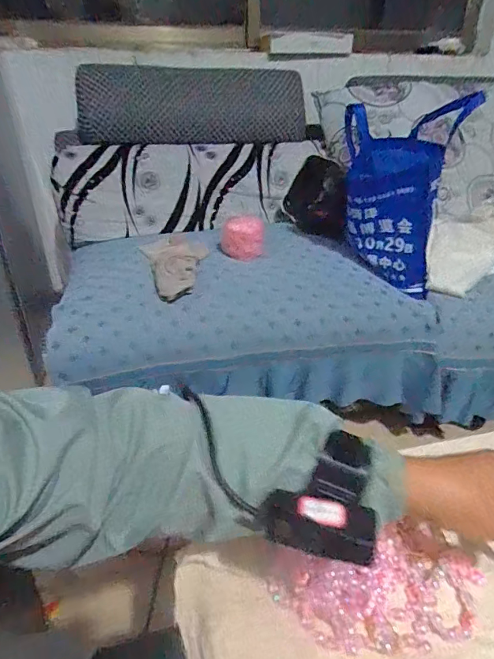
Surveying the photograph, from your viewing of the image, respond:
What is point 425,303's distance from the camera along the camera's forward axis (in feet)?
3.605

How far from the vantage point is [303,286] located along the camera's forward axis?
1.070 m

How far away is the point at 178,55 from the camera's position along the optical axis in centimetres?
153.5

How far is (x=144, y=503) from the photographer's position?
30.5cm

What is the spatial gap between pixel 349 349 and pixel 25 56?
1.162 metres

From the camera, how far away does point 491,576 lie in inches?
15.77

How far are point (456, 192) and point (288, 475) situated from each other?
4.345ft

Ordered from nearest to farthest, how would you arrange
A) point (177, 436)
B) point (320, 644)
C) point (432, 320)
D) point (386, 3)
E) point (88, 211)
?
point (177, 436), point (320, 644), point (432, 320), point (88, 211), point (386, 3)

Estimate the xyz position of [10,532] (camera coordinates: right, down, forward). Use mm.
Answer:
(-133, 114, 245)

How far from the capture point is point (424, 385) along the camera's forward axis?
1.126 meters

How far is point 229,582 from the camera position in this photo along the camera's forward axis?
0.393 metres

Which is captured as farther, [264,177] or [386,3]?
[386,3]

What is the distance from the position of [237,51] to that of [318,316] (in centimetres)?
115.9

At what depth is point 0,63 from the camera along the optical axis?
3.929 ft

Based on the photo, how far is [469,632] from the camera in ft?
1.181

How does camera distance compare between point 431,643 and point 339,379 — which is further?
point 339,379

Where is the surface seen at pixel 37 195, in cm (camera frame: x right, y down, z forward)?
(-61.3, -39.3, 127.5)

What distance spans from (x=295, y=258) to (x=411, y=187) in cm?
32.7

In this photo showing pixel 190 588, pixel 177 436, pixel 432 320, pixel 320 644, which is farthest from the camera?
pixel 432 320

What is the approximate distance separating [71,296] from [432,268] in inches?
35.81

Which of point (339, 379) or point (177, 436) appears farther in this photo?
point (339, 379)

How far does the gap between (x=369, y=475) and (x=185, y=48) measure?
5.419 feet

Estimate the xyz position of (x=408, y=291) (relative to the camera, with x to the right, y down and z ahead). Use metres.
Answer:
(0.410, -0.096, 1.103)
